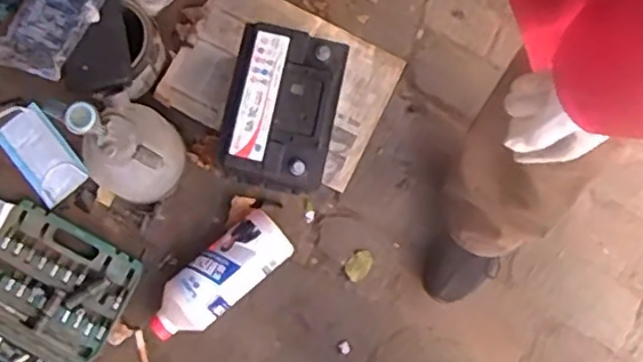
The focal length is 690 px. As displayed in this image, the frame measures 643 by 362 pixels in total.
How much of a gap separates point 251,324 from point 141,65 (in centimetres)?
46.0

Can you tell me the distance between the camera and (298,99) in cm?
102.9

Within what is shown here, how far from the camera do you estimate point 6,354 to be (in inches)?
41.89

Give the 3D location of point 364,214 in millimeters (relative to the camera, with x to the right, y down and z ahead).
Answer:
(70, 54, 1179)

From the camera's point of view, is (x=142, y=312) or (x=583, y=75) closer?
(x=583, y=75)

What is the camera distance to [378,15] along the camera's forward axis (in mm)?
1242

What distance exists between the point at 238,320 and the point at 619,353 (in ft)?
2.061

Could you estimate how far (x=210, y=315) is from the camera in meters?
1.083

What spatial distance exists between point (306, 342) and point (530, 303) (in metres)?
0.378

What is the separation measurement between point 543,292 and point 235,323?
517mm

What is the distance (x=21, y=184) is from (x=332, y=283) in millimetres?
543

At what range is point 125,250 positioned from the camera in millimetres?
1117

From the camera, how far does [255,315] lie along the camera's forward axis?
1151 millimetres

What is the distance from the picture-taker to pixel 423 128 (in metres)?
1.215

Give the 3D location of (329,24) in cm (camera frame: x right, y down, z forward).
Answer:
(1.3, -28.2, 122.4)

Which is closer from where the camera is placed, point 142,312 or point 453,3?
point 142,312

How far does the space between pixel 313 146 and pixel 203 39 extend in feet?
1.093

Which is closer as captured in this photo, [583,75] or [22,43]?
[583,75]

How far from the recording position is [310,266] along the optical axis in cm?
116.0

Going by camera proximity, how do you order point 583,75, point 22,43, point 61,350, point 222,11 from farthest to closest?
point 222,11 > point 61,350 > point 22,43 > point 583,75

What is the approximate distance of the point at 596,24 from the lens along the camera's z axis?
0.480 meters

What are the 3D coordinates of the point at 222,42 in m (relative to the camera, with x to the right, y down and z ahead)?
(-0.178, -0.247, 1.198)

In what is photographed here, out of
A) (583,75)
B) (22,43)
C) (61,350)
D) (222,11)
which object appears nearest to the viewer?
(583,75)
